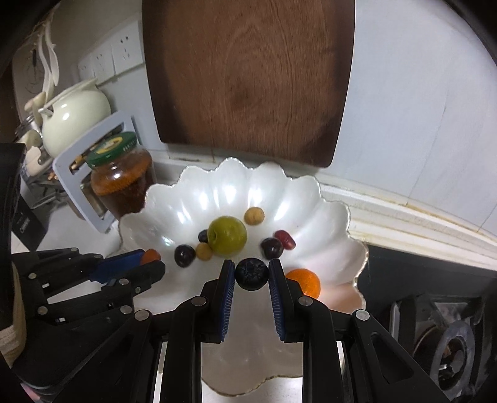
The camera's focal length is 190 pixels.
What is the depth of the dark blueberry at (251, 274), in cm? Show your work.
Real size ≈ 2.2 cm
Edges: (251, 257), (251, 291)
Apparent size = 291 − 257 = 34 px
Distance from the camera = focal length × real size ÷ apparent size = 190 × 2.2 ÷ 34 = 12.3 cm
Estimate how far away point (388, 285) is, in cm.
20.0
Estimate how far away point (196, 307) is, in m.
0.073
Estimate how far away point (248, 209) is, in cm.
27.0
